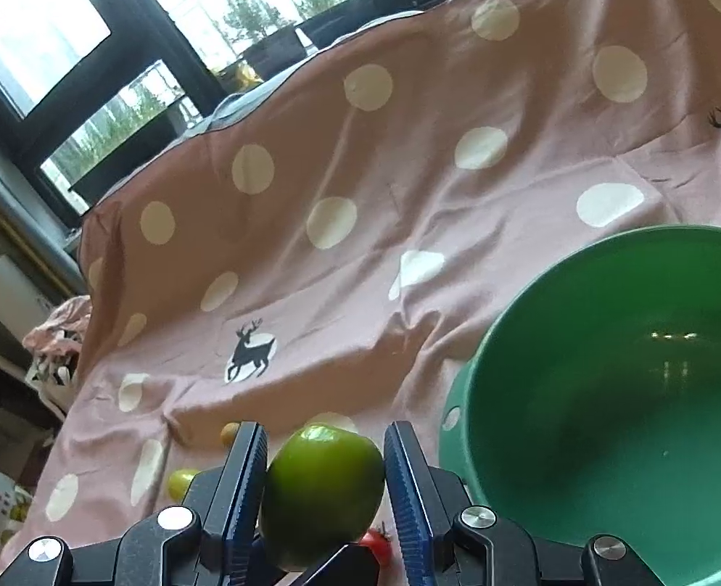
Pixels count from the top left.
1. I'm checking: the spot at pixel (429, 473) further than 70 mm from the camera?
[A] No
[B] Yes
B
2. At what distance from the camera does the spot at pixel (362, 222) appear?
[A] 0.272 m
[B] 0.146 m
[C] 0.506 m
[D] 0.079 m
C
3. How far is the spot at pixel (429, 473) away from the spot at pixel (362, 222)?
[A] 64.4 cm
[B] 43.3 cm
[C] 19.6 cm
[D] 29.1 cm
B
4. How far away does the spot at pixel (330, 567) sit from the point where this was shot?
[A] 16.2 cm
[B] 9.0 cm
B
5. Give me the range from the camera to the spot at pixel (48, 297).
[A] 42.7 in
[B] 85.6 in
A
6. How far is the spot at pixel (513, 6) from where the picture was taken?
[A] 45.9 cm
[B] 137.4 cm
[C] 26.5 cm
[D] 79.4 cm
A
